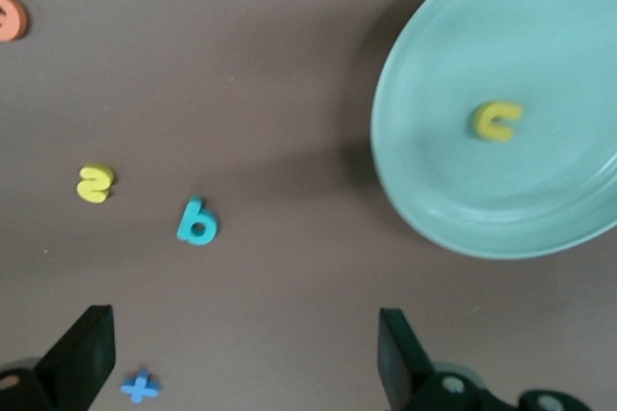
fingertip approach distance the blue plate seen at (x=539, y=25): 11 cm.
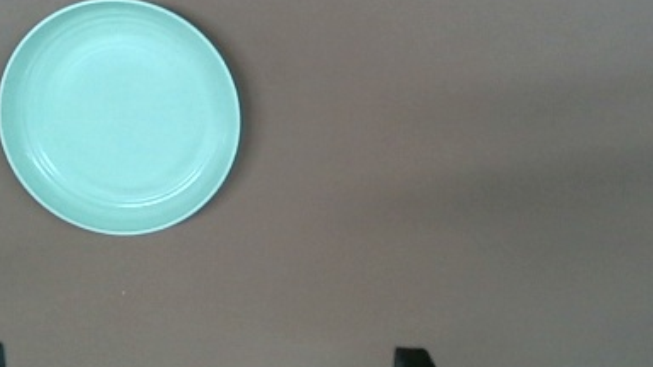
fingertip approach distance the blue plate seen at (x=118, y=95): 40 cm.
